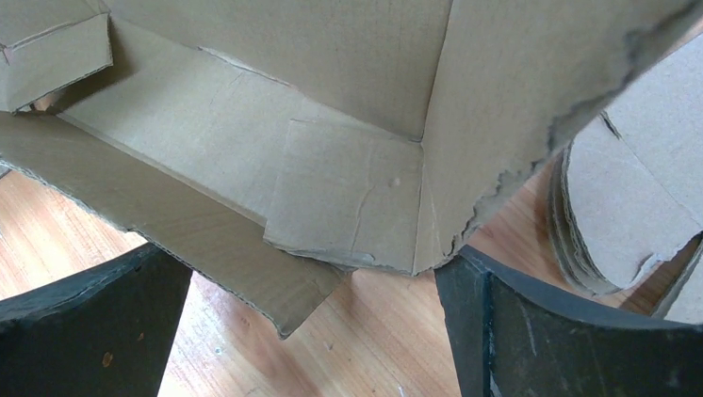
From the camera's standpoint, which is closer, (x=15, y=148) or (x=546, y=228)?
(x=15, y=148)

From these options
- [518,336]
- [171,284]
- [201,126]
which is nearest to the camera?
[518,336]

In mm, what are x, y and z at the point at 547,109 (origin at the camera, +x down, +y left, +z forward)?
(-11, -25, 53)

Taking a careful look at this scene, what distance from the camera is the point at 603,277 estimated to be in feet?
0.434

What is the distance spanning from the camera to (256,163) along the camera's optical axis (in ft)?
0.537

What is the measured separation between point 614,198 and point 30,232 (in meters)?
0.250

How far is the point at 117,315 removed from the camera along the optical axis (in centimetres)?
9.4

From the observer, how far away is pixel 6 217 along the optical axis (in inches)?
7.34

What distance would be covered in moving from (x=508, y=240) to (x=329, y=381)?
0.296 feet

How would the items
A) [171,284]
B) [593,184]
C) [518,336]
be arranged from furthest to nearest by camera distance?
1. [593,184]
2. [171,284]
3. [518,336]

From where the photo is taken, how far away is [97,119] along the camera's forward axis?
0.591 feet

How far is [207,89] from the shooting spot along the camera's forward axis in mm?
179

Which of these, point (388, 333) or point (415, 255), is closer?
point (415, 255)

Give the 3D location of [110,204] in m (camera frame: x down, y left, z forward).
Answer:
(0.002, 0.075, 0.121)

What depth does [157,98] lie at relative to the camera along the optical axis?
18.1cm

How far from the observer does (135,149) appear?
6.75 inches

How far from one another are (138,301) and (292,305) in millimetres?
44

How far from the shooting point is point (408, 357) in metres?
0.158

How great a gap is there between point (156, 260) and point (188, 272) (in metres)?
0.028

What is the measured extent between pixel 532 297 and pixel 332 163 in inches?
3.42

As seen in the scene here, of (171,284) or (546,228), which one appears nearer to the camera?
(171,284)

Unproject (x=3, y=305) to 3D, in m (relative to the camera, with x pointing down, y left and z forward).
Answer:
(0.022, 0.071, 0.078)

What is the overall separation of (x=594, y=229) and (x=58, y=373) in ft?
0.502
